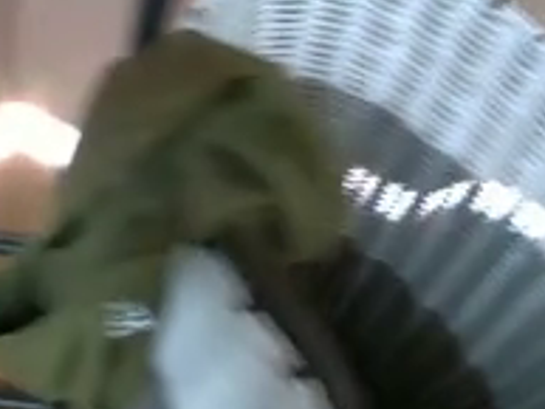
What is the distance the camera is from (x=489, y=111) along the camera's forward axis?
0.625 meters

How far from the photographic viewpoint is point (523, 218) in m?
0.666

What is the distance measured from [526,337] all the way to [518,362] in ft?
0.092

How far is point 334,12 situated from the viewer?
0.638 meters

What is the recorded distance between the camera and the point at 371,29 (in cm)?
63.9

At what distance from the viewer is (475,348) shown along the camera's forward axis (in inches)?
29.93

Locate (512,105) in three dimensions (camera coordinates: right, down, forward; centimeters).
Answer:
(15.9, -6.5, 61.2)

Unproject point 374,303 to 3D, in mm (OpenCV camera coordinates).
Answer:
(92, 90, 829)

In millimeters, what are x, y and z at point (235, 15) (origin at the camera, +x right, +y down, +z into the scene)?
(-24, -124, 605)

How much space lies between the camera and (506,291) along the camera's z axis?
0.707 m

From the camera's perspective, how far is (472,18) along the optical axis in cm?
58.9

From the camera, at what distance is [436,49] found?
2.042 feet

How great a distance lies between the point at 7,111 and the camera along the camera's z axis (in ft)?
2.936
